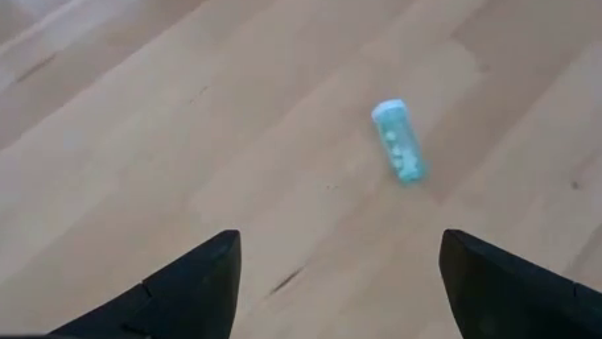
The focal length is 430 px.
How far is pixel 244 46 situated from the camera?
38.5cm

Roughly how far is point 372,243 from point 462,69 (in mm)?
178

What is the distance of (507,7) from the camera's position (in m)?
0.403

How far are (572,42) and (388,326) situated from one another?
0.999ft

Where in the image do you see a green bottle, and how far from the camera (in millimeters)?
(398, 141), 342 millimeters

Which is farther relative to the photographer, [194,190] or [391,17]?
[391,17]

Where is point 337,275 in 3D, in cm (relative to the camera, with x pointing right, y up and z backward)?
(2.6, -7.6, -30.5)

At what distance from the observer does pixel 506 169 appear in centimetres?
33.7

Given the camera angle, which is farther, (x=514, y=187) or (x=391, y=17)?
(x=391, y=17)

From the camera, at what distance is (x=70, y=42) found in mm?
387

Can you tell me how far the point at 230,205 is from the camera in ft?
1.071

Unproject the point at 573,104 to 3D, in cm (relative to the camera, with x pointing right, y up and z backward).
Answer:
(23.1, 5.5, -36.1)

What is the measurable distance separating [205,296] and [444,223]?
272 millimetres

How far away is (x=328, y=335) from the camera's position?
0.289 m

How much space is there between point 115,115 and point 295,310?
0.714 feet

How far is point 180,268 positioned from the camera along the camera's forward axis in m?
0.081

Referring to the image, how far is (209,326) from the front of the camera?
82 mm

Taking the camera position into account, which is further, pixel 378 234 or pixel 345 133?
pixel 345 133
